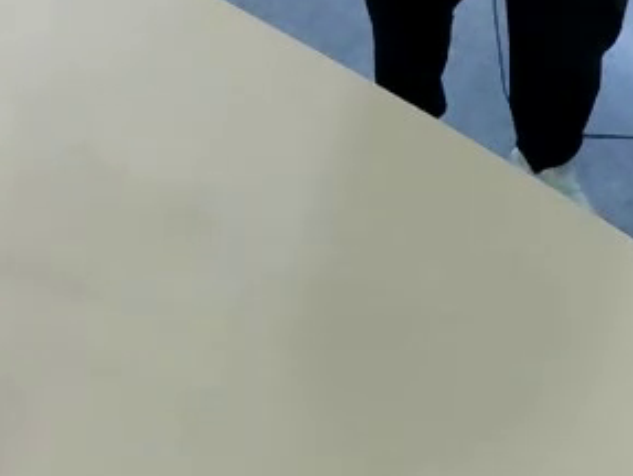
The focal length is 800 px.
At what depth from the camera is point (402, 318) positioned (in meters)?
0.63

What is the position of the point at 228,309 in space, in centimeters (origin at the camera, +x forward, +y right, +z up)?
(63.0, -7.1, -5.6)

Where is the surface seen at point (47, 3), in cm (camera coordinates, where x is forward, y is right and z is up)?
(78.9, -28.7, 24.9)

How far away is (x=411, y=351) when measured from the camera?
2.031ft

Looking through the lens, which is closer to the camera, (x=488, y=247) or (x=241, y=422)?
(x=241, y=422)

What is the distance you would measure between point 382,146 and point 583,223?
0.633 ft

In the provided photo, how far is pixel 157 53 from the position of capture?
29.81 inches

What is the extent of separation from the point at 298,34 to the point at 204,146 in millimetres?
1320

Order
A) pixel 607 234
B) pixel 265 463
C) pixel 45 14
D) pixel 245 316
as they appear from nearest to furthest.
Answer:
pixel 265 463 < pixel 245 316 < pixel 607 234 < pixel 45 14

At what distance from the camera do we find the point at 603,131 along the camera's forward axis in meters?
1.86

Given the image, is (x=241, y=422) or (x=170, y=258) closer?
(x=241, y=422)

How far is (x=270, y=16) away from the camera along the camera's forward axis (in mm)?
1981

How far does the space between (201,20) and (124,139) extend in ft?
0.52

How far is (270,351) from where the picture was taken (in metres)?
0.61

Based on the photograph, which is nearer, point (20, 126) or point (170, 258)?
point (170, 258)

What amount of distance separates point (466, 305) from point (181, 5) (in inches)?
16.55

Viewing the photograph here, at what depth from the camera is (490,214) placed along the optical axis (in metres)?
0.68

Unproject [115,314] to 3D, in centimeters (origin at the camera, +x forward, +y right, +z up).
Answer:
(62.5, -16.2, -5.8)

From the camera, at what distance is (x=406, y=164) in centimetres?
70.6

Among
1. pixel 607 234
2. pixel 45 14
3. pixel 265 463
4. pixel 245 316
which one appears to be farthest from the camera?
pixel 45 14

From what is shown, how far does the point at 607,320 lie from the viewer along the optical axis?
0.64m

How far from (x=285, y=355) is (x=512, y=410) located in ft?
0.60

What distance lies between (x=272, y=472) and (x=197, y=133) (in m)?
0.31
